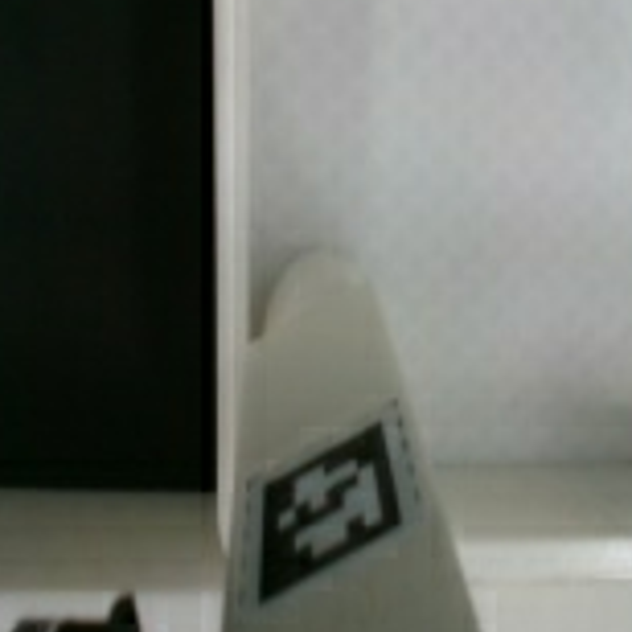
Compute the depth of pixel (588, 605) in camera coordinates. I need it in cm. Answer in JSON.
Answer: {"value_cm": 16}
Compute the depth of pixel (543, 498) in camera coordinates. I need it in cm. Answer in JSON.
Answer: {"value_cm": 17}
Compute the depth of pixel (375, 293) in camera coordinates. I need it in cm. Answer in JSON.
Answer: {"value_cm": 17}
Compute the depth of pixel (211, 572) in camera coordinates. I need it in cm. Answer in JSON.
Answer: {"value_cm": 16}
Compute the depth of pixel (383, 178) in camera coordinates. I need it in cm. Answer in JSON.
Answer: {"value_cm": 17}
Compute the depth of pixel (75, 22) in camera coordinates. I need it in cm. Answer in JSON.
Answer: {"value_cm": 16}
